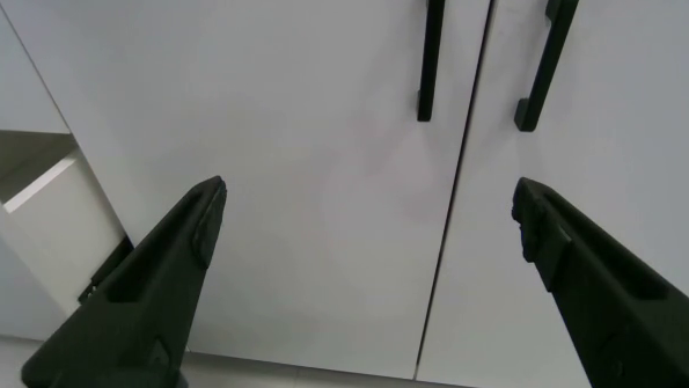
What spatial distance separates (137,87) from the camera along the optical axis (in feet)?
1.156

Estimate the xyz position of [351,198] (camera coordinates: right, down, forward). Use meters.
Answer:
(0.007, 0.006, 0.420)

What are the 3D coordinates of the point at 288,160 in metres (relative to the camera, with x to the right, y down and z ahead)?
(-0.058, -0.034, 0.392)

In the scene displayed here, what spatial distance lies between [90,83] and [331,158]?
0.778ft

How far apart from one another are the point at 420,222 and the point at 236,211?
0.215 metres

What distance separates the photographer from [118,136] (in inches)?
15.40

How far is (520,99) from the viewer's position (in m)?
0.334

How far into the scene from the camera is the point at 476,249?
0.457 metres

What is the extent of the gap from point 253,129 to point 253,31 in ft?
0.306

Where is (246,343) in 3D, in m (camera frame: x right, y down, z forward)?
(-0.169, 0.257, 0.646)

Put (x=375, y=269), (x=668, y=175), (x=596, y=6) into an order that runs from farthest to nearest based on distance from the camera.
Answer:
(x=375, y=269), (x=668, y=175), (x=596, y=6)

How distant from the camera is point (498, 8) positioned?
290mm

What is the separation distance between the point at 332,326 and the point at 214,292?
0.186 meters

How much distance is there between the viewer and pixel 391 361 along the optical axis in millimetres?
651

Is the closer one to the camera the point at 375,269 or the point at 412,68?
the point at 412,68

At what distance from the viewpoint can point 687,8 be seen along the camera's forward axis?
27.5 centimetres

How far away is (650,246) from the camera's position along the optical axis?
42.8 centimetres

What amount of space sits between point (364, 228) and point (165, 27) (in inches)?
11.12

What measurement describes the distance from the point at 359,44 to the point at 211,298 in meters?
0.433

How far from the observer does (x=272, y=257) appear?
49.3cm

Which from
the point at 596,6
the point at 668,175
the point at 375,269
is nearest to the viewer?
the point at 596,6

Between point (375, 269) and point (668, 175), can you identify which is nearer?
point (668, 175)

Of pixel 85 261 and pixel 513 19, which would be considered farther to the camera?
pixel 85 261
